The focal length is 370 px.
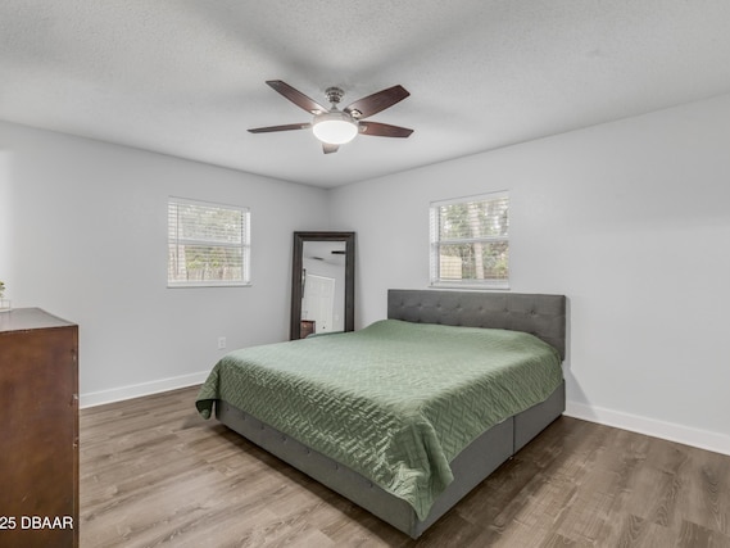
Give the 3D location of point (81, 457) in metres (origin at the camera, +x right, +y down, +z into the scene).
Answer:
(-1.84, 1.20, 2.52)

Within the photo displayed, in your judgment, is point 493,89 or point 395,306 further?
point 395,306

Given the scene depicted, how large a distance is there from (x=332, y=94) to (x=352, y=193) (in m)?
2.73

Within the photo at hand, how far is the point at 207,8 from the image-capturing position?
5.80 feet

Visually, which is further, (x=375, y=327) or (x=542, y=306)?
(x=375, y=327)

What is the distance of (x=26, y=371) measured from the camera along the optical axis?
1331mm

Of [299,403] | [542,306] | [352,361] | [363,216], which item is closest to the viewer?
[299,403]

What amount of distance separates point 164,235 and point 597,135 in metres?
4.18

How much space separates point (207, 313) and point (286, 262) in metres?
1.18

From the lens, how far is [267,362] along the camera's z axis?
2683mm

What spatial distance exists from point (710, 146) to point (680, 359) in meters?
1.54

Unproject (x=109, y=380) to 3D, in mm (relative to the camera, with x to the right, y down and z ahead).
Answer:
(-2384, 998, 3617)

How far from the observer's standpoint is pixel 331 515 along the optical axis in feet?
6.27

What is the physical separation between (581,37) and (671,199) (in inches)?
60.9

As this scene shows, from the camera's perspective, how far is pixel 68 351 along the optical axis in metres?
1.42

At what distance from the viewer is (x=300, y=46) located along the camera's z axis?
2.03 meters

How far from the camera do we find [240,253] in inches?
182

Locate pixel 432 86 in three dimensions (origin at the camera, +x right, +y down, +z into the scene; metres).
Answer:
(0.45, -1.23, 2.45)

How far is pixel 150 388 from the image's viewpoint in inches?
151

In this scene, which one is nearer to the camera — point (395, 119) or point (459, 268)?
point (395, 119)

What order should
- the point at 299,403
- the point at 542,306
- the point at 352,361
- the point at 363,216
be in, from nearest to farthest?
1. the point at 299,403
2. the point at 352,361
3. the point at 542,306
4. the point at 363,216

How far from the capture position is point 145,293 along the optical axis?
386 centimetres

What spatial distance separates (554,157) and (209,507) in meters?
3.63
